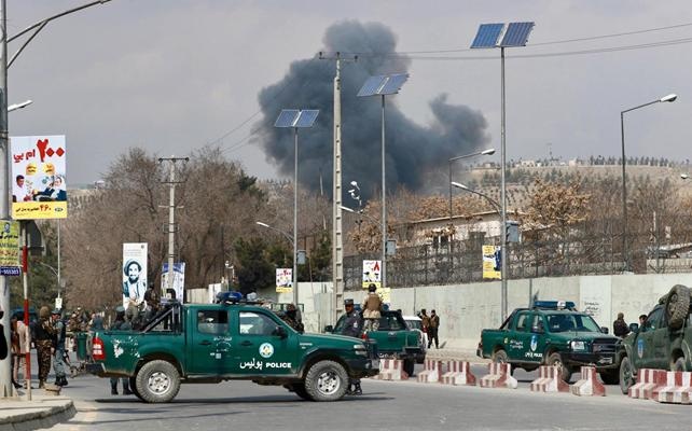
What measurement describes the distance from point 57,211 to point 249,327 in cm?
397

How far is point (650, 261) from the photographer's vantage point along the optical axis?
2019 inches

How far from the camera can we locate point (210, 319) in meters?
26.6

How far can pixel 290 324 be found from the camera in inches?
1097

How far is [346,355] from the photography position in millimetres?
26547

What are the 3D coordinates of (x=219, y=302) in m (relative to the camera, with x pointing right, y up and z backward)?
(-2.26, -1.55, -27.08)

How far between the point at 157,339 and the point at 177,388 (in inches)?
35.7

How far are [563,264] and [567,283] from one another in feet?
3.13

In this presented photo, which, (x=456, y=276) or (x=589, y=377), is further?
(x=456, y=276)

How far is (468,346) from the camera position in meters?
62.1

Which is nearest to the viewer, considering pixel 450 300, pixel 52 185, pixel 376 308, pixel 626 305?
pixel 52 185

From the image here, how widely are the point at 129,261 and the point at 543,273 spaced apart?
1568 cm

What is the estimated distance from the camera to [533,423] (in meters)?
20.2

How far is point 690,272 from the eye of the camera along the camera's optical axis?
4916cm

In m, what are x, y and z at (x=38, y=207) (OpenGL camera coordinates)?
(-5.06, 0.13, -25.02)

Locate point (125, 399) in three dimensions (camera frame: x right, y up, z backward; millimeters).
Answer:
(-4061, -3386, -28016)

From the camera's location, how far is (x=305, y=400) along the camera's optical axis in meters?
27.1

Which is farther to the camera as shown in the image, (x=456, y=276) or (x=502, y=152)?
(x=456, y=276)

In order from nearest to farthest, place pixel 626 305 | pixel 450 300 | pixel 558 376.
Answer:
pixel 558 376 < pixel 626 305 < pixel 450 300

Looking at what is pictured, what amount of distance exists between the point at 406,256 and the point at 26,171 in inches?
2011

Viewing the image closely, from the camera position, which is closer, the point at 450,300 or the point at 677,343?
the point at 677,343

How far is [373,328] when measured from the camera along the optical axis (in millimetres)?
38156

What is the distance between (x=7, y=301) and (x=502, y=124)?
30644mm
